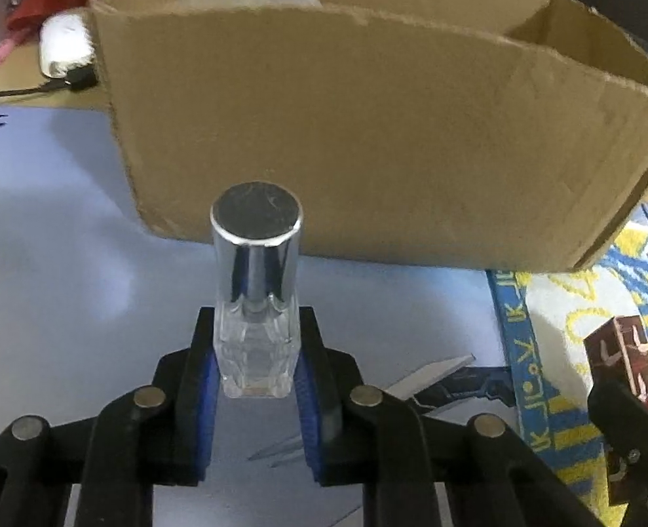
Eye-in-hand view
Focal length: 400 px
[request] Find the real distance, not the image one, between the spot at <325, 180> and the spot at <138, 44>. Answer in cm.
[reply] approx. 7.4 centimeters
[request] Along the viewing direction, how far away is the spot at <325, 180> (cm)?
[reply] approx. 13.4 centimeters
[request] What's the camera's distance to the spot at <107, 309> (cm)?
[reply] approx. 14.7 centimeters
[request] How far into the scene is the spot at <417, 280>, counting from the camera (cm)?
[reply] approx. 18.0 centimeters
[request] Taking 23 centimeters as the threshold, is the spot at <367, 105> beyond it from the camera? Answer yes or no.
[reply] no
